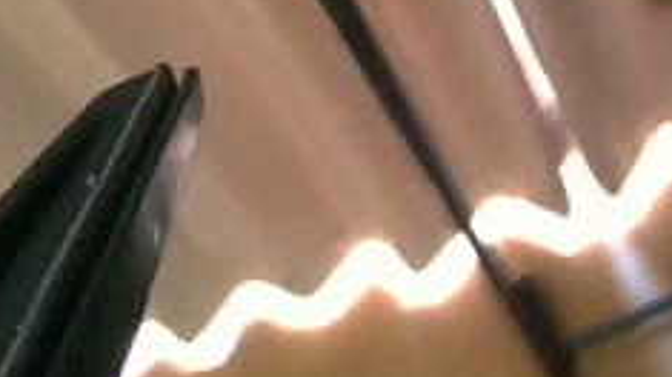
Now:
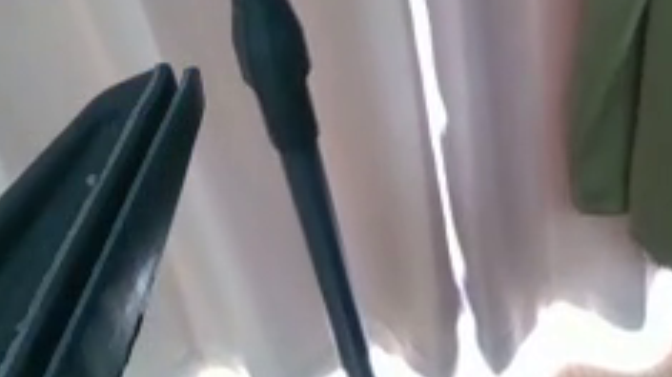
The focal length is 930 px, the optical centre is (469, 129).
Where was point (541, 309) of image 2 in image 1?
[646, 135]
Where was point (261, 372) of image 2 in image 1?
[401, 237]
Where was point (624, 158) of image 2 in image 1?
out of view
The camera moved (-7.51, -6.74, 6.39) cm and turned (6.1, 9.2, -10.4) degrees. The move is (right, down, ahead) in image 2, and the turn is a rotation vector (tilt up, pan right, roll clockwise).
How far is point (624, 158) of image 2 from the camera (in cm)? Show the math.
In image 1: out of view, so can't triangulate
Estimated depth ≈ 70.2 cm
